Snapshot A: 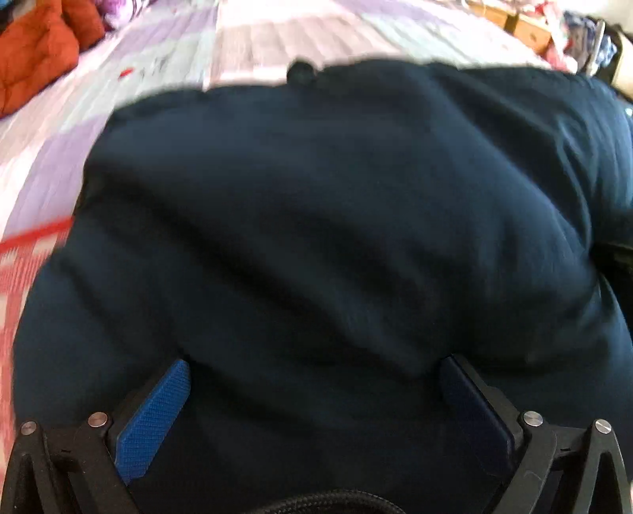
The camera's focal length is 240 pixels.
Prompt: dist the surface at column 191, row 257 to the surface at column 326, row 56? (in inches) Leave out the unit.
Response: 30.7

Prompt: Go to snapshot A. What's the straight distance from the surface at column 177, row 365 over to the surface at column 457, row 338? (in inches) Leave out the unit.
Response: 4.8

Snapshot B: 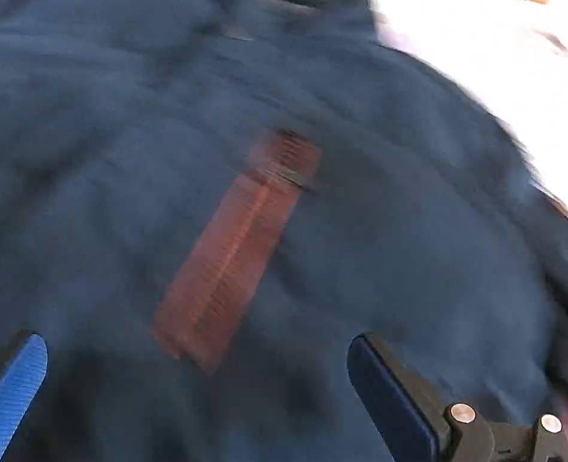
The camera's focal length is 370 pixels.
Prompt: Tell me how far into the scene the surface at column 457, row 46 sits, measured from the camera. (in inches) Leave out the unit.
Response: 19.1

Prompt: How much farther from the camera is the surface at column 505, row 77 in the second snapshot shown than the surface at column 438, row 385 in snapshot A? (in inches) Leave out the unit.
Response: 15.6

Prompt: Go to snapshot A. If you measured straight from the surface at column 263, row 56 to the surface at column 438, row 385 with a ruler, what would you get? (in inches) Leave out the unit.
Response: 34.3

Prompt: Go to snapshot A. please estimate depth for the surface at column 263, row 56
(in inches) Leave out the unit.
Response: 22.3

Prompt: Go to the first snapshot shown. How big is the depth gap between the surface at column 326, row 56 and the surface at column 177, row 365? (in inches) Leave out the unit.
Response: 18.5

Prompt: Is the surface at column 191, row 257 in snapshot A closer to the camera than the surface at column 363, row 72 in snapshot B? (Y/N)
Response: Y.

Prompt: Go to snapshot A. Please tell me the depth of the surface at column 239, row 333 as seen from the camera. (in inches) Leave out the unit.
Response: 3.8

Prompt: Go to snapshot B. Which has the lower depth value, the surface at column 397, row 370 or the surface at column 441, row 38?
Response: surface at column 397, row 370

